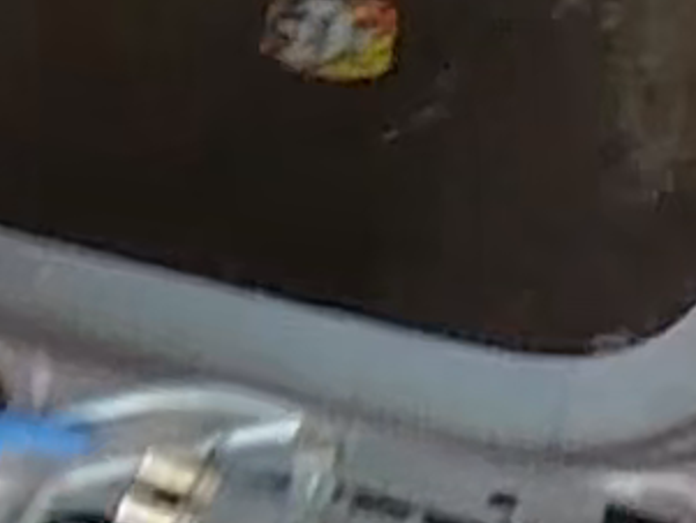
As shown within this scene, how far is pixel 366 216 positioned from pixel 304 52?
19.3 cm

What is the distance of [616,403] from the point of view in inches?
24.90

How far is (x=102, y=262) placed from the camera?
0.67 metres

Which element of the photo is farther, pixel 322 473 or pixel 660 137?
pixel 660 137

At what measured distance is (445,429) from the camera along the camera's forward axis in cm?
62.3

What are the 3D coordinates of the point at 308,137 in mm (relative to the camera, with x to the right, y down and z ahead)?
(-40, -125, 1603)

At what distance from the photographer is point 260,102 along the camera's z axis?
165.3cm

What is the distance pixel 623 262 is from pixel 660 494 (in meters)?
1.01

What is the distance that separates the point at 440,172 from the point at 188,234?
0.880 ft

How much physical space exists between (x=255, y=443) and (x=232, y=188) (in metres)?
1.02

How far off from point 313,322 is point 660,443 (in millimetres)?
147

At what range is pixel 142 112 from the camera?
1.62 m

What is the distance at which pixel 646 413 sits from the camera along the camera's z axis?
630mm

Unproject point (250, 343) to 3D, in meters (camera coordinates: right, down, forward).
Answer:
(-0.040, 0.034, 0.651)

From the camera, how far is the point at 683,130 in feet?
4.98

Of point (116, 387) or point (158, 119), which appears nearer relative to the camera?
point (116, 387)

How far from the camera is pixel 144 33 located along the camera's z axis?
1650 millimetres

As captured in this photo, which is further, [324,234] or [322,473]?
[324,234]

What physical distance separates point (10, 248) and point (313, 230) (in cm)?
93.8

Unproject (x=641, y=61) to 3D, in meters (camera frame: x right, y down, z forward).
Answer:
(0.282, -0.192, 1.520)

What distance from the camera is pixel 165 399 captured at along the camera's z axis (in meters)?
0.60
